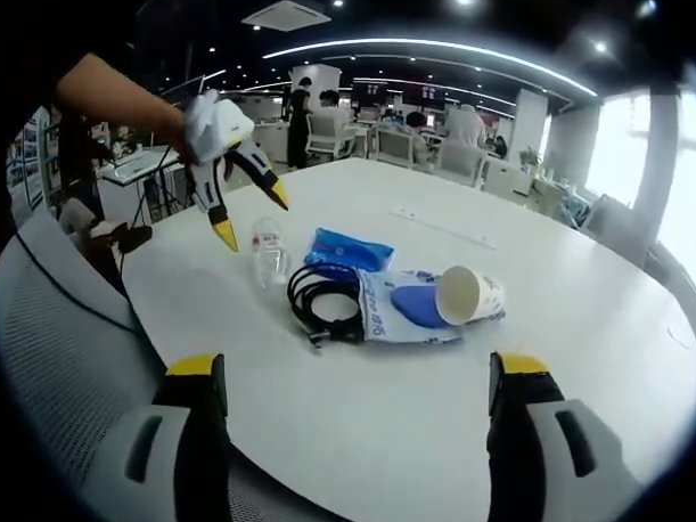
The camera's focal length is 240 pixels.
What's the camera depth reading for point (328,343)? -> 267 millimetres
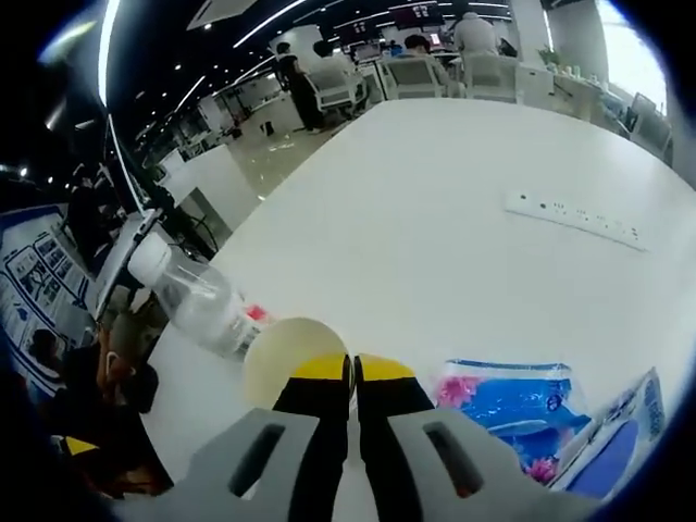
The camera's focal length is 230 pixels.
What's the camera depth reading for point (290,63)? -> 2193 millimetres
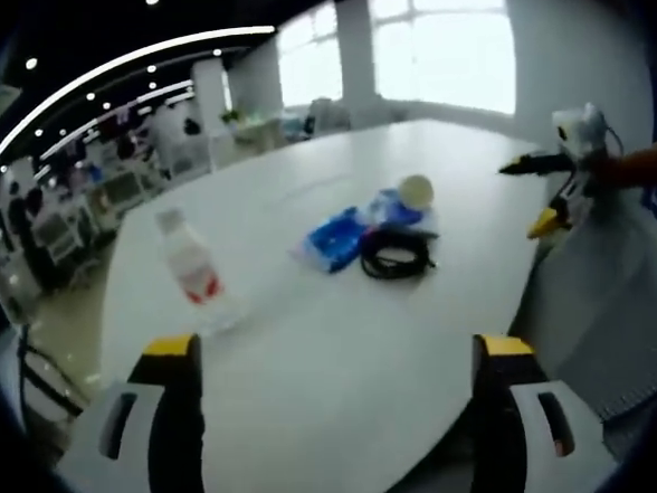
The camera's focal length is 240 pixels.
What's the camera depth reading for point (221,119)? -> 2967 millimetres
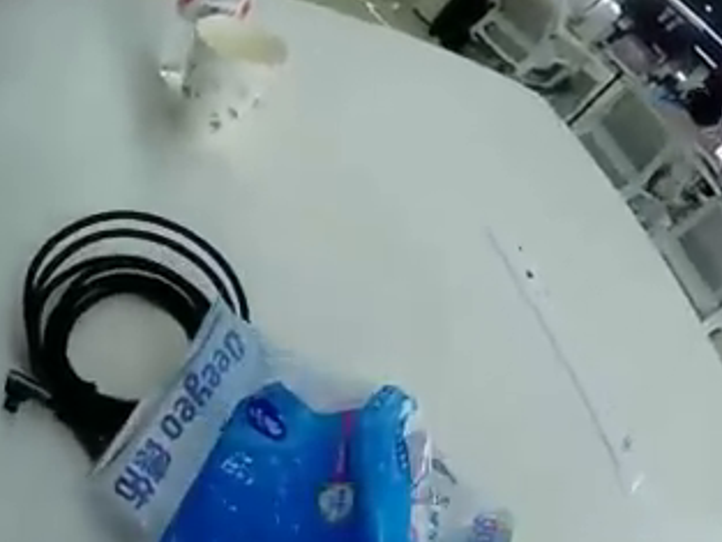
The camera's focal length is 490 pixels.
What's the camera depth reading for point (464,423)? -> 354 millimetres
